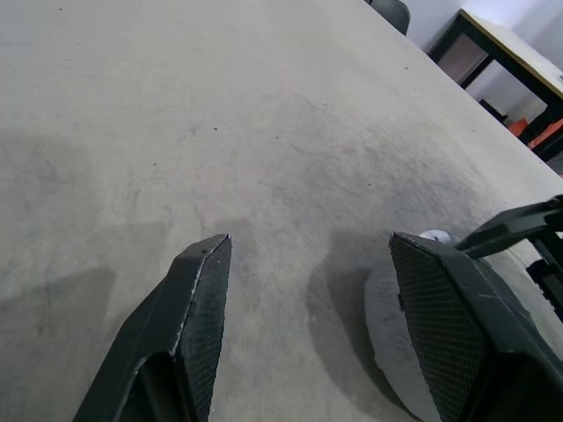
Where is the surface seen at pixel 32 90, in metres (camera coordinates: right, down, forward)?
(-0.113, -0.055, 0.154)

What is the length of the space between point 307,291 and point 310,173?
83 mm

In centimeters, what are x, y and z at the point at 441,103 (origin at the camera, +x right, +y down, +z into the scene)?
(21.4, -14.5, 46.1)

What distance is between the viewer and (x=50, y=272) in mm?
112

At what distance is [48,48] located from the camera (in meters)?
0.175

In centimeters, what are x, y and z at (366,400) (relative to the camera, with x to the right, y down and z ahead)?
(3.4, 7.6, 13.8)

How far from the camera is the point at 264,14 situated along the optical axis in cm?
34.7

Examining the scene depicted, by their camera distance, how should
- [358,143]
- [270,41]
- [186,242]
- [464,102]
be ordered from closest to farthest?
1. [186,242]
2. [358,143]
3. [270,41]
4. [464,102]

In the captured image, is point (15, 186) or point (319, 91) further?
point (319, 91)

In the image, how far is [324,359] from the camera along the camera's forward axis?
140 mm

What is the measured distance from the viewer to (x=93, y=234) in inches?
5.00

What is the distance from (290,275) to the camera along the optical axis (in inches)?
6.23

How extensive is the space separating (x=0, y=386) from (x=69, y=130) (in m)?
0.103

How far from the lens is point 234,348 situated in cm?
12.5

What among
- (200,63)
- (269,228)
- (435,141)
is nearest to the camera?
(269,228)

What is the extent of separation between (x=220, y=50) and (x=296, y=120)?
0.261 ft

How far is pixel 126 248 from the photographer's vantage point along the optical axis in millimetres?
130

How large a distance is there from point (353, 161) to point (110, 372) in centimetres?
21.7

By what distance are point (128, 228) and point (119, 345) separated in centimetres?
8.0

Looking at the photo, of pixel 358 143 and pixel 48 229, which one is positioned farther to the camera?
pixel 358 143

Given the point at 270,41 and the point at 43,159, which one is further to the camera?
the point at 270,41

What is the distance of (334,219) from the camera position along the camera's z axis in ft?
0.650

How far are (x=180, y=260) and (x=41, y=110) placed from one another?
0.116m
